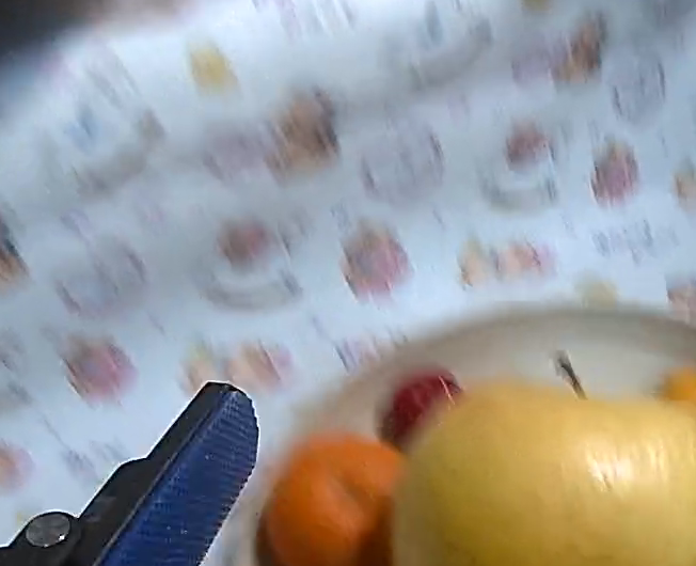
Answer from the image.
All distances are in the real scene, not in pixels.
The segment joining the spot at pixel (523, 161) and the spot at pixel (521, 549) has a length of 22cm.
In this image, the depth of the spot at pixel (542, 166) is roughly 30cm.
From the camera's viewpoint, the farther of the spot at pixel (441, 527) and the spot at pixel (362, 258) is the spot at pixel (362, 258).
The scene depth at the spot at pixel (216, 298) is 27cm.
